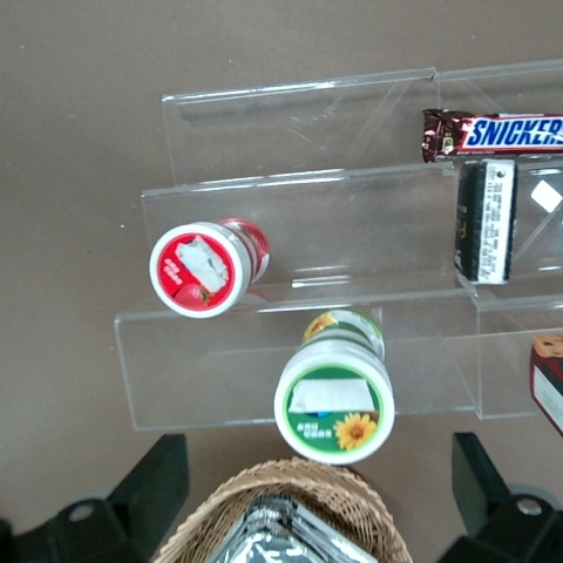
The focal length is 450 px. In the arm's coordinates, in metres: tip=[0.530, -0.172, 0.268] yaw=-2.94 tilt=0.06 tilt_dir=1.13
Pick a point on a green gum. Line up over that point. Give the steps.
Green gum: pixel (334, 405)
Going straight down, the gripper lands at: (332, 382)
Gap right in the picture ≈ 0.001 m
Gap up in the picture ≈ -0.010 m
Picture right, in the arm's axes = (cos(yaw), sin(yaw)) = (cos(-2.94), sin(-2.94)) = (-0.980, -0.200)
Picture up, in the arm's axes = (-sin(yaw), cos(yaw)) = (0.200, -0.980)
Move = gap right × picture right + gap up × picture up = 0.001 × (-0.980, -0.200) + (-0.010) × (0.200, -0.980) = (-0.003, 0.010) m
Target = tip + move = (0.530, -0.172) + (-0.003, 0.010) = (0.527, -0.162) m
Length of the move = √((-0.003)² + 0.010²) = 0.010 m
Already lined up (within 0.02 m)? 0.010 < 0.02, so yes
